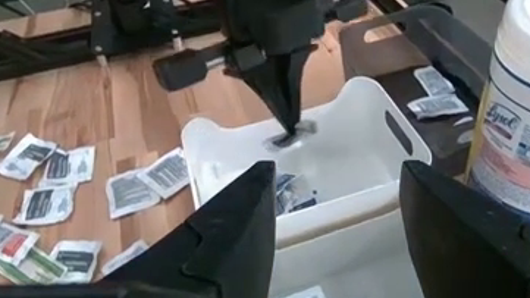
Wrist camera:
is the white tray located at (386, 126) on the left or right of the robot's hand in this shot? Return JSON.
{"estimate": "right"}

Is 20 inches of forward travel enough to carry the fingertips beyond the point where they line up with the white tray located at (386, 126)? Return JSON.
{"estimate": true}

